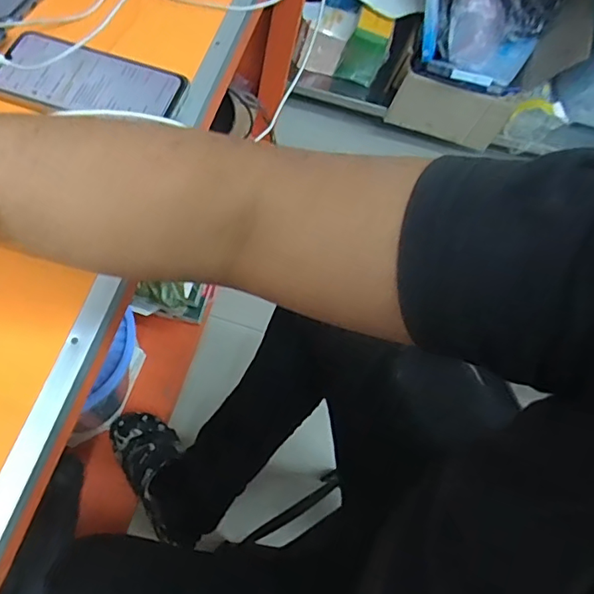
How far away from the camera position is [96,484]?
0.903 metres

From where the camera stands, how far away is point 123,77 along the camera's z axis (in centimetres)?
44.5

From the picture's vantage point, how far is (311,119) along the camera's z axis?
1616mm

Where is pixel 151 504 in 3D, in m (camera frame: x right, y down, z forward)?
(-0.257, 0.363, 0.866)

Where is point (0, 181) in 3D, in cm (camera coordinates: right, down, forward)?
(-13.7, -5.3, 21.9)

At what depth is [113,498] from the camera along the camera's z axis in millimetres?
908

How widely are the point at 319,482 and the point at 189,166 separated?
1.027m

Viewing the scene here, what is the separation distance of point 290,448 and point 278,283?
2.999 ft

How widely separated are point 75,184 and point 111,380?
544mm

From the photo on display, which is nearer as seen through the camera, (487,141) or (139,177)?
(139,177)

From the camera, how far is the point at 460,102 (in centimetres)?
153.5

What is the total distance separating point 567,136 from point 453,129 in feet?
1.147

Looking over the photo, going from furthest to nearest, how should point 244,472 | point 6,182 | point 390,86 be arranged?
point 390,86, point 244,472, point 6,182

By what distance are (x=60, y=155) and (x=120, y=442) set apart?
76.9 cm

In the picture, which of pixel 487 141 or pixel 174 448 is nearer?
pixel 174 448

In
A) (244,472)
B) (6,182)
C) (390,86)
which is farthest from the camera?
(390,86)

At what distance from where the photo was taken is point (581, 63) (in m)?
1.567

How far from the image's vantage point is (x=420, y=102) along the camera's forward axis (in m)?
1.555

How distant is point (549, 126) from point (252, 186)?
1608 millimetres

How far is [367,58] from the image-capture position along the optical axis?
1.545 m

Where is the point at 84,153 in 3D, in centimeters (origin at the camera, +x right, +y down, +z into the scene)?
(-10.0, -6.7, 23.1)

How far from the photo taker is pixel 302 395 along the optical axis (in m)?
0.821

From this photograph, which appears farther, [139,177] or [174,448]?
[174,448]
